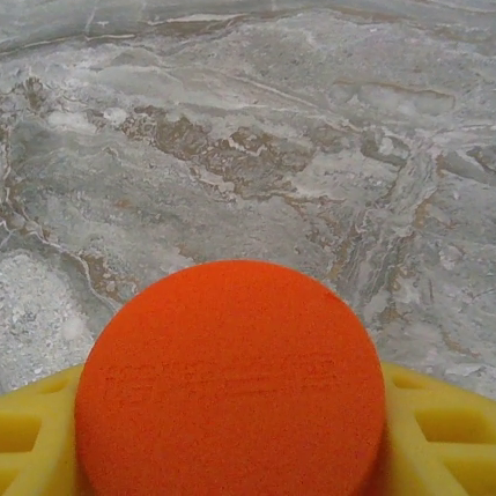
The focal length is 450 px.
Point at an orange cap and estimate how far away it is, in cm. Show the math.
Position in the image: (232, 380)
Endpoints: (81, 378), (382, 378)
Span in pixels = 382 − 81 = 301 px
Physical span ≈ 4.9 cm
Distance from the camera = focal length × physical span / span in pixels = 450 × 4.9 / 301 = 7.3 cm
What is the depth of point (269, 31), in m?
0.298
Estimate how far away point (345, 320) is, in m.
0.078
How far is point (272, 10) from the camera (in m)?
0.306
